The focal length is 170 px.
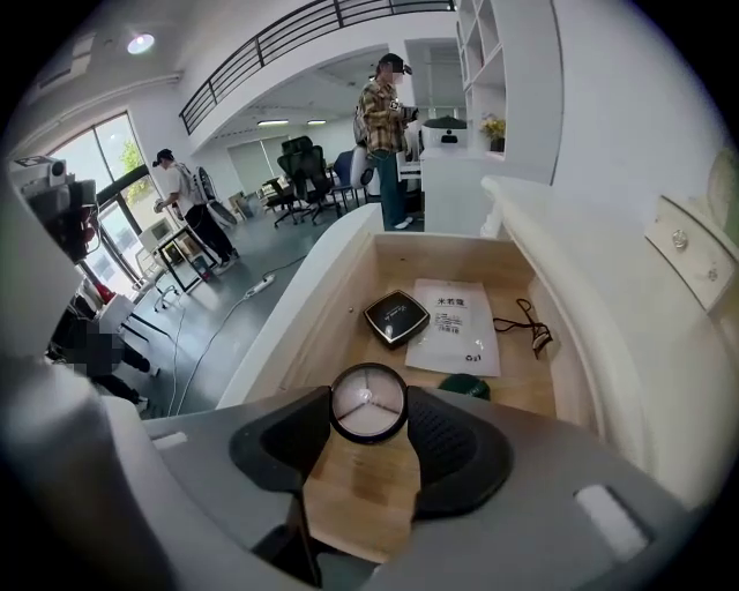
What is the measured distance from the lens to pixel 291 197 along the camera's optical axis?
2403 mm

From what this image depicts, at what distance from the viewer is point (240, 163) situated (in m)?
3.272

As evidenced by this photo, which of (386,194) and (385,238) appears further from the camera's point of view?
(386,194)

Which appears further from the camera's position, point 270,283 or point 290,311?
point 270,283

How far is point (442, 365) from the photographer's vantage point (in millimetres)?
183

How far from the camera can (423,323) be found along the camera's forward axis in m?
0.211

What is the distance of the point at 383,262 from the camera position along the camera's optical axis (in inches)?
11.10

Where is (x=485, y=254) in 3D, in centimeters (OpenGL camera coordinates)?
(16.8, 6.5, -22.2)

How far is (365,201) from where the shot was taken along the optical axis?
226.2 cm

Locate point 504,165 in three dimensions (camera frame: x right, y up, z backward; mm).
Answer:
(566, 567, -518)

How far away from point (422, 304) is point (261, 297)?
1545mm

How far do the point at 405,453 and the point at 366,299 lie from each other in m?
0.191

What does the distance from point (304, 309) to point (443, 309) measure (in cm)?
18.4

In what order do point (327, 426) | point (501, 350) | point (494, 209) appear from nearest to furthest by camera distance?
point (327, 426), point (501, 350), point (494, 209)

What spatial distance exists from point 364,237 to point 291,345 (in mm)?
171

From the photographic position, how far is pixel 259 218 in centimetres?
343.2

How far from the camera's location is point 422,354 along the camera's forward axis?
198 millimetres
